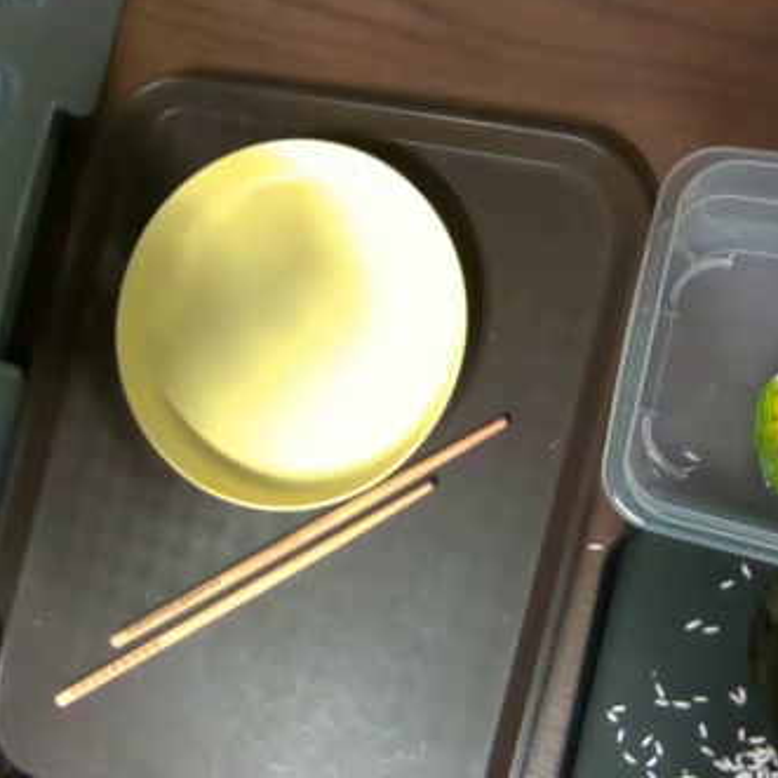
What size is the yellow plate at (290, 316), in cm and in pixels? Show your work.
Real span ≈ 18.8 cm
Edge pixels: (292, 142), (292, 508)
Apparent span = 508 − 142 = 366 px
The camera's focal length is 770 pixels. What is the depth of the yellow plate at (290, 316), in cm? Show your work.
Distance = focal length × real span / apparent span = 770 × 18.8 / 366 = 39.6 cm
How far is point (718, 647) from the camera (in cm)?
33.5
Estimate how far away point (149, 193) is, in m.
0.43
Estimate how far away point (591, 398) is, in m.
0.36
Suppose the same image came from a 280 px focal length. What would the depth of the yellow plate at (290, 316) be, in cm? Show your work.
Distance = focal length × real span / apparent span = 280 × 18.8 / 366 = 14.4 cm
